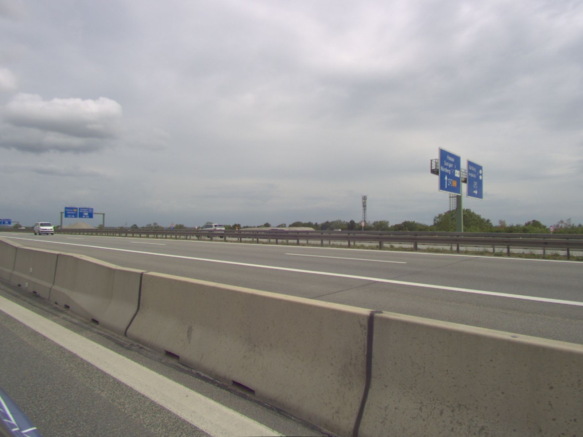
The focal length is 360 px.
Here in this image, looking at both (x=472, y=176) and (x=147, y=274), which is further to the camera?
(x=472, y=176)

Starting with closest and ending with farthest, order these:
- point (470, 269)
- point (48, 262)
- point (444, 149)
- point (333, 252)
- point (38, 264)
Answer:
1. point (48, 262)
2. point (38, 264)
3. point (470, 269)
4. point (333, 252)
5. point (444, 149)

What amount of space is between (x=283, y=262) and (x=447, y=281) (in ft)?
21.2

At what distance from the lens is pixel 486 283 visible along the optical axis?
27.4ft

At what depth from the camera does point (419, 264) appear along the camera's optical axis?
12353 mm

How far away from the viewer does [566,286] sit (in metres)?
7.91

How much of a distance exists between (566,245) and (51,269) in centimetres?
1629

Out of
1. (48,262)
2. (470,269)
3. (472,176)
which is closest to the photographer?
(48,262)

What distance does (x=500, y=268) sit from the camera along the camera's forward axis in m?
10.9

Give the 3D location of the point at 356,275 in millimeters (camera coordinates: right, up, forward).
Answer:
(1767, -1517, 9968)

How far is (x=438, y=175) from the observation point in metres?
35.5

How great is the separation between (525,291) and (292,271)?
5924mm

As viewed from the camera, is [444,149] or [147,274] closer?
[147,274]

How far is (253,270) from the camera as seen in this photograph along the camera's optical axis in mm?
11565

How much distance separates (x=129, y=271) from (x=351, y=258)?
8228 millimetres

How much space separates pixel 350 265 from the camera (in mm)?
12182

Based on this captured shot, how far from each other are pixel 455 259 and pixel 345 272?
5700 mm

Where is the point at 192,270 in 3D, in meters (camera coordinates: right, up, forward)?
(-3.16, -1.63, 11.62)

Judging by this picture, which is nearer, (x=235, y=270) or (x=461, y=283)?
(x=461, y=283)

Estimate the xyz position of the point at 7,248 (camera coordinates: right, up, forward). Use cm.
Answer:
(-798, -82, 1011)

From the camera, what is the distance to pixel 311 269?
11292mm

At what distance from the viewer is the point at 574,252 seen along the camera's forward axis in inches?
603

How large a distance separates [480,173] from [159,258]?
1637 inches
